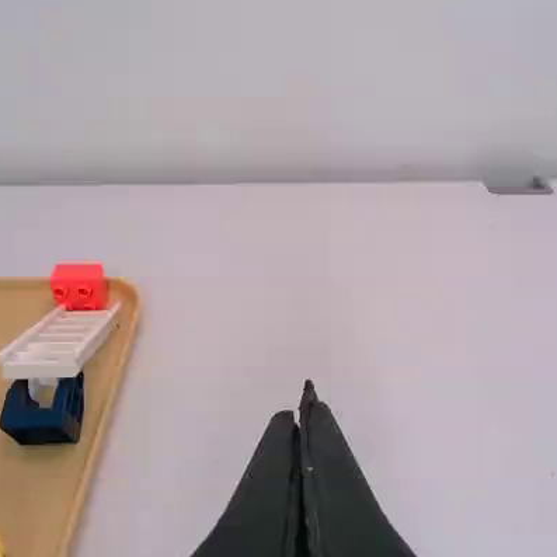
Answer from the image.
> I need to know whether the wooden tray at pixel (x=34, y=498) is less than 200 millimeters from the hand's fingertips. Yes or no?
No
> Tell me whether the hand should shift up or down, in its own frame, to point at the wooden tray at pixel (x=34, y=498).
Down
